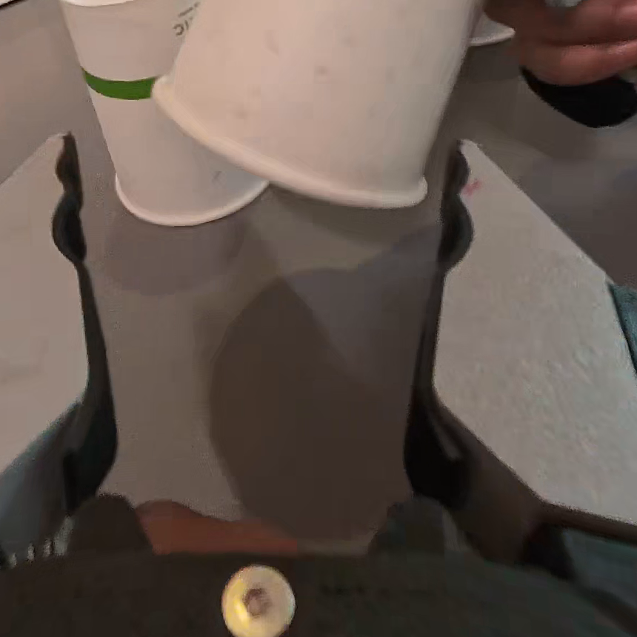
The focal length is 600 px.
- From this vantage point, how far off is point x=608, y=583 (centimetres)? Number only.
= 6.4
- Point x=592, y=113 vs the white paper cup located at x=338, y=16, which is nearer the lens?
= white paper cup located at x=338, y=16
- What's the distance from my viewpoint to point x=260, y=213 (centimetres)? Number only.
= 27.7
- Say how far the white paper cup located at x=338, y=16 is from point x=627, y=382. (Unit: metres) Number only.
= 0.093
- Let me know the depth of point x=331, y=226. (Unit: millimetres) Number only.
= 268
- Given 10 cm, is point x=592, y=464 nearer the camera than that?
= yes
